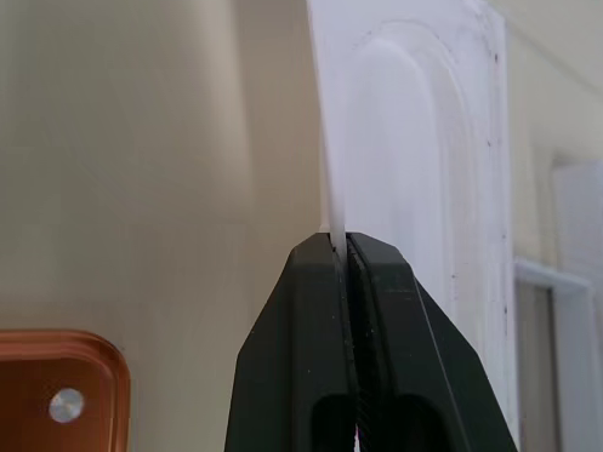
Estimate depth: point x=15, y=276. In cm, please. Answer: Its depth is about 11.0 cm.
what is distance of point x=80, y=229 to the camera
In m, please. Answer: About 0.120 m.
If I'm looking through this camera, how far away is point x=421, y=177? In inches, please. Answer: About 5.9 in.
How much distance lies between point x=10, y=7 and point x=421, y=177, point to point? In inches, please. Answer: roughly 4.8 in
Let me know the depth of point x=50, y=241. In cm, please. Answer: The depth is 11.5 cm.
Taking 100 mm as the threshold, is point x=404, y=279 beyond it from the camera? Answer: no
